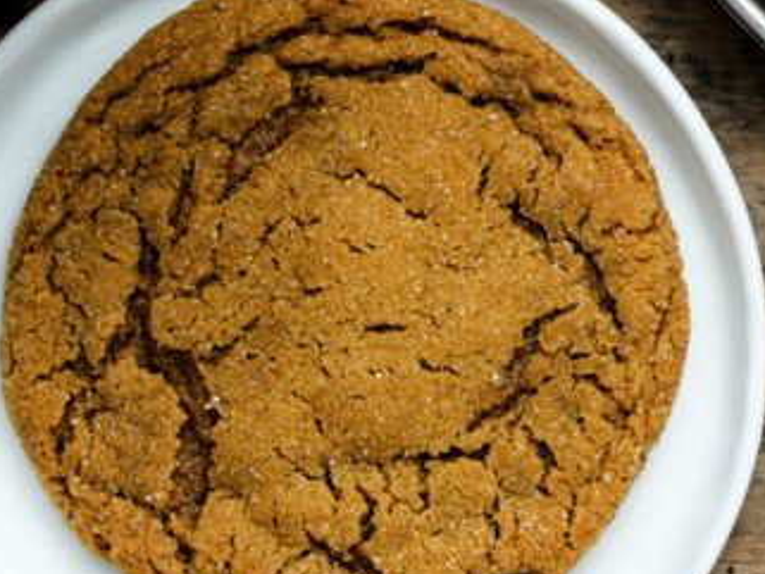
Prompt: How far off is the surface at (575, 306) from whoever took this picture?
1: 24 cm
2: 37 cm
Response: 2

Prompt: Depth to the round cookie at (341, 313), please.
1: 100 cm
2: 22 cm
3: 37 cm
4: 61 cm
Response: 3

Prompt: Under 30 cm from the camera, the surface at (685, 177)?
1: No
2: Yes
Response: 1

